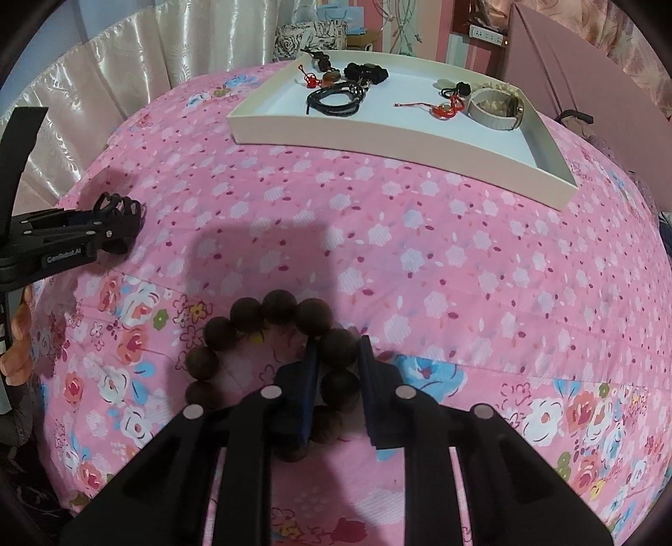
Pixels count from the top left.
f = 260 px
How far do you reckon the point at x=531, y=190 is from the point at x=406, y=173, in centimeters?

Somewhere around 12 centimeters.

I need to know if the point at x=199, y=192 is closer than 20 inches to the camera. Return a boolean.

True

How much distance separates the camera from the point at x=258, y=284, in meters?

0.15 meters from the camera.

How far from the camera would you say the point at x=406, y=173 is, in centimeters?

Estimated at 19 centimeters.

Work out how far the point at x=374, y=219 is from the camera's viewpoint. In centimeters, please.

Roughly 17 centimeters from the viewpoint.

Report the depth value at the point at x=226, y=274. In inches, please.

It's about 6 inches away.

